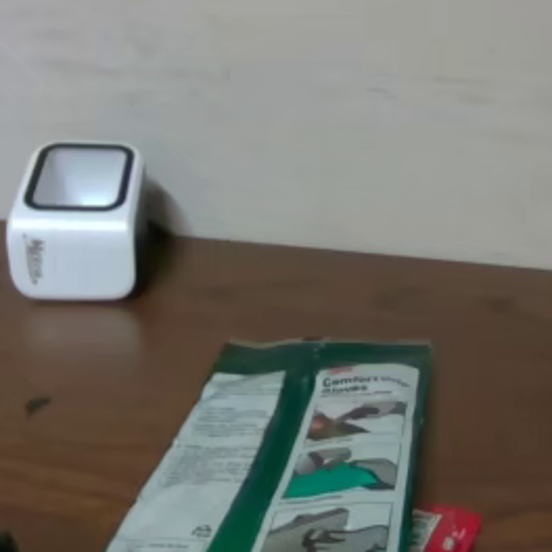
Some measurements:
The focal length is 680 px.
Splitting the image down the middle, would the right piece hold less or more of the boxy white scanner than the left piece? less
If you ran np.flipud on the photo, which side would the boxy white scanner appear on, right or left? left
